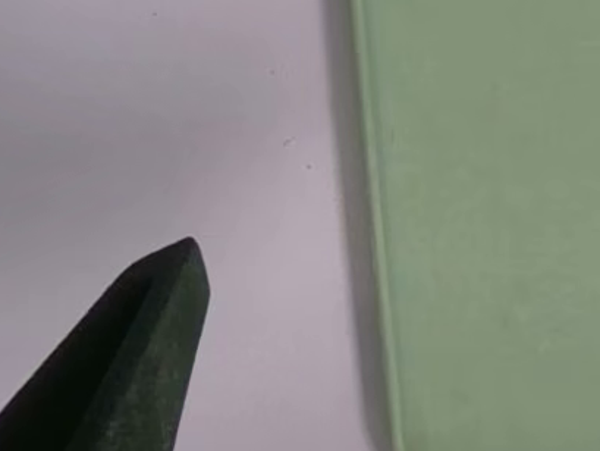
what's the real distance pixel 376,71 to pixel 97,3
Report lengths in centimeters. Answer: 7.7 cm
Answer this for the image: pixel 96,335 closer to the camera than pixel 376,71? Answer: yes
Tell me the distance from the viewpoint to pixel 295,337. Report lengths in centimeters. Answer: 27.5 cm
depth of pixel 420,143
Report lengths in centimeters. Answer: 27.3 cm
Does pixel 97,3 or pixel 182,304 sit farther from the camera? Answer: pixel 97,3
